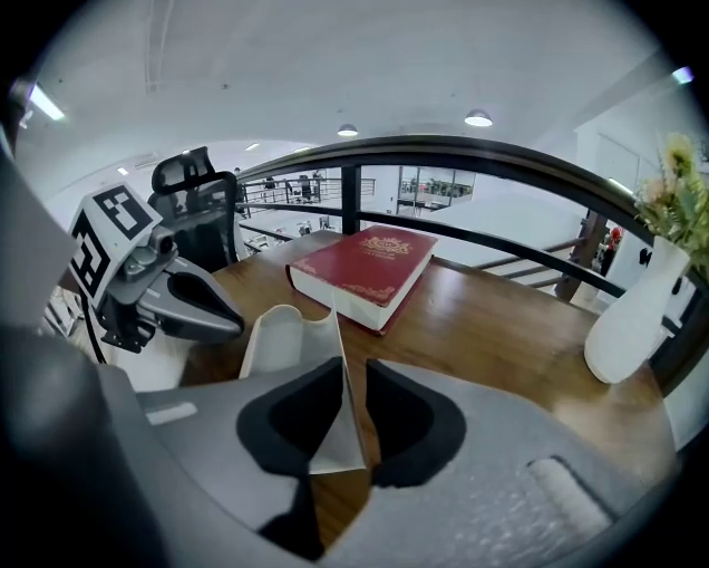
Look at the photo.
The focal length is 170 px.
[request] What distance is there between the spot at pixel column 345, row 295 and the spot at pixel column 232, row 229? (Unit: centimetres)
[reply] Close to 77.1 cm.
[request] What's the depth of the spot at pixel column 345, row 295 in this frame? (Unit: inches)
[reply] I'd say 7.7 in.
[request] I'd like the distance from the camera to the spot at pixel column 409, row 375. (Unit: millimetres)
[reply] The camera is 81 mm from the spot at pixel column 409, row 375.
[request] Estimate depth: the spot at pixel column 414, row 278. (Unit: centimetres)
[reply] Around 25.1 cm.
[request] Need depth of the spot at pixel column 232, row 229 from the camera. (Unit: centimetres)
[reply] About 66.0 cm.
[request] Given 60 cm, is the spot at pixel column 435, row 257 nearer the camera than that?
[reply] yes
